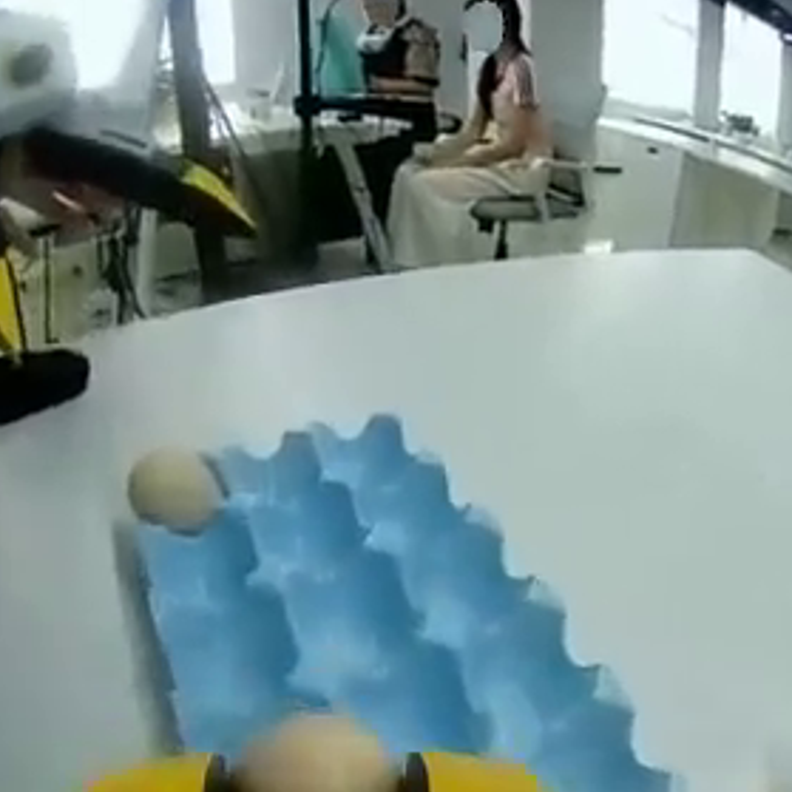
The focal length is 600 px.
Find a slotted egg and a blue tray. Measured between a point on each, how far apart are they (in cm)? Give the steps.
Slotted egg: at (171, 486), depth ≈ 26.0 cm
Blue tray: at (367, 637), depth ≈ 21.7 cm
Difference across the image ≈ 10.0 cm
Depth difference = 26.0 − 21.7 = 4.3 cm
Total distance = √(difference across the image² + depth difference²) = √(10.0² + 4.3²) = 10.9 cm
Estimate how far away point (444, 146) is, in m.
2.027
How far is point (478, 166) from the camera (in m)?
1.868
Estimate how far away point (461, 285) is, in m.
0.553
